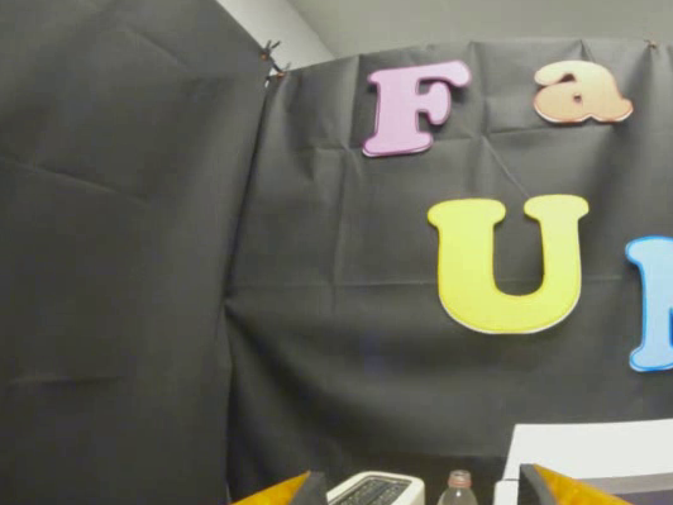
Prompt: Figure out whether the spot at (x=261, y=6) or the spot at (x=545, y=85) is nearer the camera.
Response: spot at (x=545, y=85)

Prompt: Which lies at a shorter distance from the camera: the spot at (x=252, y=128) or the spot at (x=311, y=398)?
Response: spot at (x=311, y=398)

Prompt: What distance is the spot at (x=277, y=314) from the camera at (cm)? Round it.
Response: 92

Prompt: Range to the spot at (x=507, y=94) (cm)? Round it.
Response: 94

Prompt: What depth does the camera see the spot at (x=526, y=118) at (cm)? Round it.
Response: 89

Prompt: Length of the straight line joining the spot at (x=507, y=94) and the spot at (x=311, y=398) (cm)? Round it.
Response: 100

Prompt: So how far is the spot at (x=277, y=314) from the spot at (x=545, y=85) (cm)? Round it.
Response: 96

